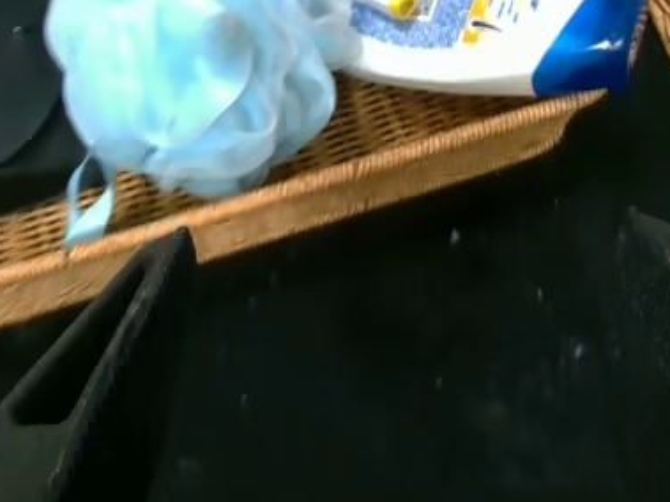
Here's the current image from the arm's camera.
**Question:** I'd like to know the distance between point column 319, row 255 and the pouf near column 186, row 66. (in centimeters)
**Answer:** approximately 12.9 centimetres

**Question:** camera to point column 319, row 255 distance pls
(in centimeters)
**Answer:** approximately 32.1 centimetres

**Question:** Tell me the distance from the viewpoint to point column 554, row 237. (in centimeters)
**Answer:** approximately 31.9 centimetres

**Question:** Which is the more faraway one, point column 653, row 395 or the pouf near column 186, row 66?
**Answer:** point column 653, row 395

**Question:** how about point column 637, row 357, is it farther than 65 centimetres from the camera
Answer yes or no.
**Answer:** no

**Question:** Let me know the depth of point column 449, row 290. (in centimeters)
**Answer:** approximately 31.3 centimetres

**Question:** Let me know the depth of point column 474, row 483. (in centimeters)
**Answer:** approximately 28.7 centimetres

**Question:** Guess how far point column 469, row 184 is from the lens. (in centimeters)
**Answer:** approximately 32.8 centimetres

